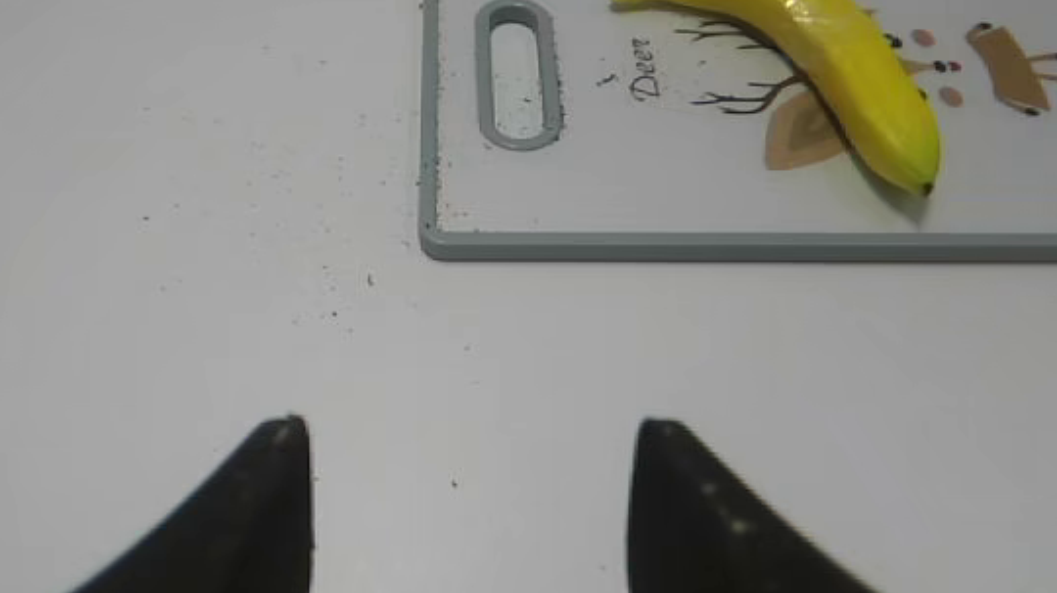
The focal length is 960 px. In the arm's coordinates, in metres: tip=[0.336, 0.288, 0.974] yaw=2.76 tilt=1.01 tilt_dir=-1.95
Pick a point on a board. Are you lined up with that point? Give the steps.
Board: pixel (644, 194)
Where the gripper would land if lowered vertically: below the image
Offset right in the image ~ 0.081 m
Offset up in the image ~ 0.230 m
Image right, in the arm's axes = (cos(yaw), sin(yaw)) = (cos(2.76), sin(2.76)) = (-0.928, 0.372)
Image up, in the arm's axes = (-sin(yaw), cos(yaw)) = (-0.372, -0.928)
Move = offset right * image right + offset up * image up = 0.081 * (-0.928, 0.372) + 0.230 * (-0.372, -0.928) = (-0.161, -0.183) m
New position = tip + move = (0.336, 0.288) + (-0.161, -0.183) = (0.175, 0.105) m
Distance to move = sqrt((-0.161)**2 + (-0.183)**2) = 0.244 m
Lined up (within 0.02 m)? 0.244 >= 0.02, so no
